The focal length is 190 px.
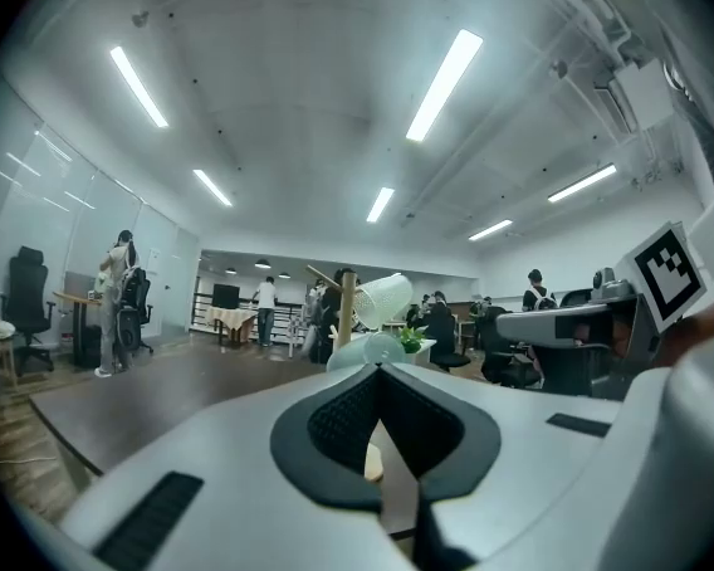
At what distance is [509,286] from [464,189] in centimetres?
285.2

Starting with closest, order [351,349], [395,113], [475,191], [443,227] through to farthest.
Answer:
[351,349], [395,113], [475,191], [443,227]

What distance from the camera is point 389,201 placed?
4.174 meters

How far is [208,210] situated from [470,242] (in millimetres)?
7493

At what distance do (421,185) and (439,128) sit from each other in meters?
1.402

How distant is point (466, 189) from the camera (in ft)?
10.311

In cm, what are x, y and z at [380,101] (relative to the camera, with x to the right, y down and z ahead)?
(25.8, -242.4, 185.5)

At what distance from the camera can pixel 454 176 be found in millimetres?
2853

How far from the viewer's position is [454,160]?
98.86 inches

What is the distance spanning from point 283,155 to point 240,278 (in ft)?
11.505

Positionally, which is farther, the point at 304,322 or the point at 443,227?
the point at 443,227

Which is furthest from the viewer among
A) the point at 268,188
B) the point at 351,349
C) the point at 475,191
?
the point at 268,188

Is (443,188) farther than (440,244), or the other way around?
(440,244)

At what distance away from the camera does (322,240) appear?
4.742 metres

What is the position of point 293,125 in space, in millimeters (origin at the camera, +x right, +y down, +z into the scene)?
(-1045, -2476, 2347)

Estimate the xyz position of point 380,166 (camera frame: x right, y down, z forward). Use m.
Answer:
(0.405, -2.210, 3.130)

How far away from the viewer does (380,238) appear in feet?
16.344

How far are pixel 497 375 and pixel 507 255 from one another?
414.4 cm

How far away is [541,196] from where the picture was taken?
8.526ft

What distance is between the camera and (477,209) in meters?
3.716

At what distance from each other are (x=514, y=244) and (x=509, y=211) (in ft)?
3.441

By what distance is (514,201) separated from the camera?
302.0cm
